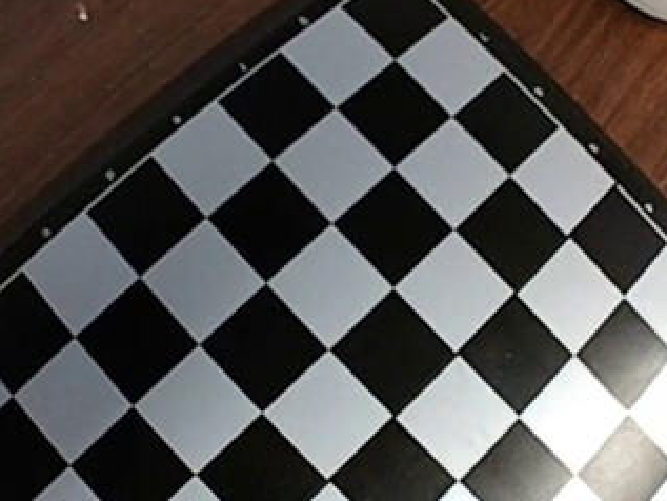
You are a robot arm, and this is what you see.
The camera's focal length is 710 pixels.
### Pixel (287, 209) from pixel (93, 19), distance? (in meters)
0.122 m

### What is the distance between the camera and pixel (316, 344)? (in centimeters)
24.2 cm

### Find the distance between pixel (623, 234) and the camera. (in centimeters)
26.0 cm

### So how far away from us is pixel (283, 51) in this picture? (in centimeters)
26.3 cm

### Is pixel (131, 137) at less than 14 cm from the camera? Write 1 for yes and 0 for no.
0

